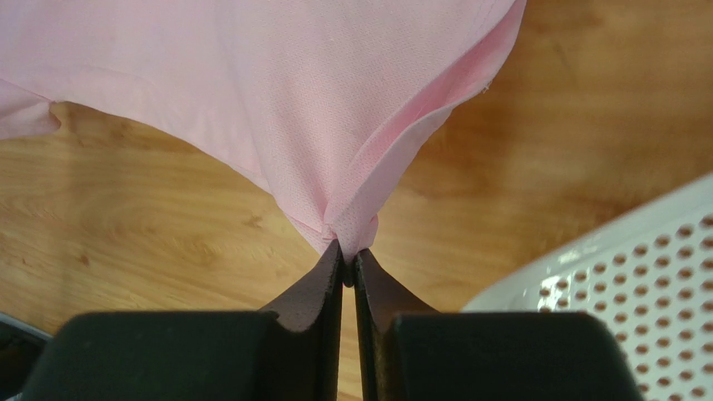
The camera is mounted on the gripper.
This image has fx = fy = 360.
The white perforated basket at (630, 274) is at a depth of 0.216m.
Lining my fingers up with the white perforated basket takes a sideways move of 0.170m to the right.
